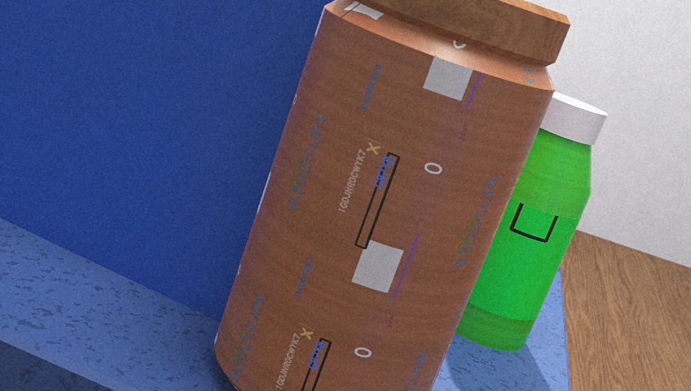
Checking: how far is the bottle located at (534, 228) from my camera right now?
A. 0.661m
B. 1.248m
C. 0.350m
C. 0.350m

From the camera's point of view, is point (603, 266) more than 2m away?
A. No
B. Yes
B. Yes

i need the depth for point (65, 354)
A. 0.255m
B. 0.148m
A. 0.255m

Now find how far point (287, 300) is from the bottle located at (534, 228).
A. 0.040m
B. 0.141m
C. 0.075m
B. 0.141m

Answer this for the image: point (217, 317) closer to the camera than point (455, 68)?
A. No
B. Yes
A. No

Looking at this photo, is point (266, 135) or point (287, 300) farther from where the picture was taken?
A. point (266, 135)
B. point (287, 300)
A. point (266, 135)

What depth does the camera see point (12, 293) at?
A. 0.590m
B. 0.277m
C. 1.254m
B. 0.277m

